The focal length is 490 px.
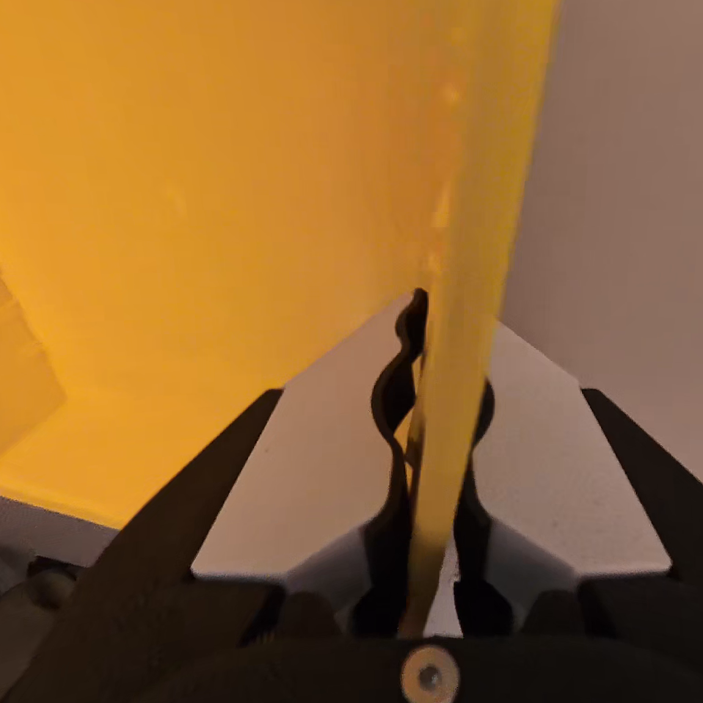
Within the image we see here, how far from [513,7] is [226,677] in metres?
0.07

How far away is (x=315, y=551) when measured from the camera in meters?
0.07

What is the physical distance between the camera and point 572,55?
0.13m

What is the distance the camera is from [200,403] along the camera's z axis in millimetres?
241

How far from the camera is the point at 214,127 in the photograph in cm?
16.0

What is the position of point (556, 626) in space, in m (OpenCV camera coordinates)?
(0.025, 0.032, 0.055)

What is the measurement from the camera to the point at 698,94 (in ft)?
0.39

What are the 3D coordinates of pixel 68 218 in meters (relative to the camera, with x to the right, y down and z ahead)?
(-0.099, -0.049, 0.201)

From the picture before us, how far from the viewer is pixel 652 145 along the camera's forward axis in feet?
0.43

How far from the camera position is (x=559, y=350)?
0.18 metres

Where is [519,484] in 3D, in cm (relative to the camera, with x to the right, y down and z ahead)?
(2.7, 2.0, 7.3)

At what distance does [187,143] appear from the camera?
0.17 metres

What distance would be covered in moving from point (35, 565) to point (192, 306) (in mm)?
485

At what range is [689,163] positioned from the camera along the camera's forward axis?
130 mm
